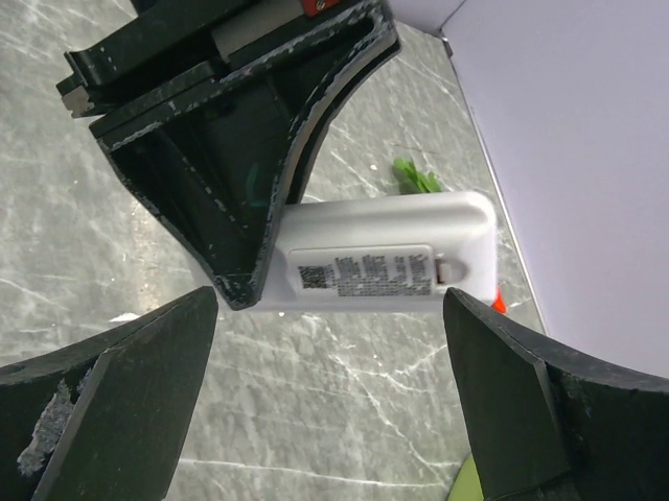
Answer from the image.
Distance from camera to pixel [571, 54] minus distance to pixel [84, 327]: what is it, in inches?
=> 12.9
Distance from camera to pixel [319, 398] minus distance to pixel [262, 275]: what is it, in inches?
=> 9.6
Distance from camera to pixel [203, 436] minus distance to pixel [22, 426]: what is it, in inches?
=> 10.9
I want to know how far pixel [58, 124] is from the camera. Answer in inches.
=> 14.2
